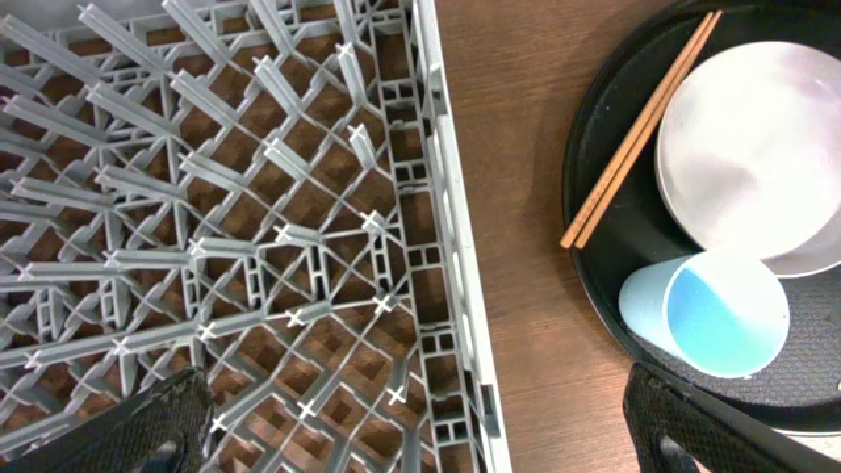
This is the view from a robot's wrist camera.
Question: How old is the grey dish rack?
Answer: I can't tell its age from the photo.

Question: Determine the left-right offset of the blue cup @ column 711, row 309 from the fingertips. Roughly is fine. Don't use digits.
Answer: Right by twenty-one centimetres

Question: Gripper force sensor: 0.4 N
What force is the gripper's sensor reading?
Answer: 0.4 N

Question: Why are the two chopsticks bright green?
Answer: They aren't green; they're an orange-brown, wood-like colour.

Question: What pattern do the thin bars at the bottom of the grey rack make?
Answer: They cross diagonally to make a lattice of diamond shapes.

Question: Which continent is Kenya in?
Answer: Kenya is in Africa.

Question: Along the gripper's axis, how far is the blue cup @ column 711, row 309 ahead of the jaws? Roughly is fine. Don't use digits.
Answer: Eighteen centimetres

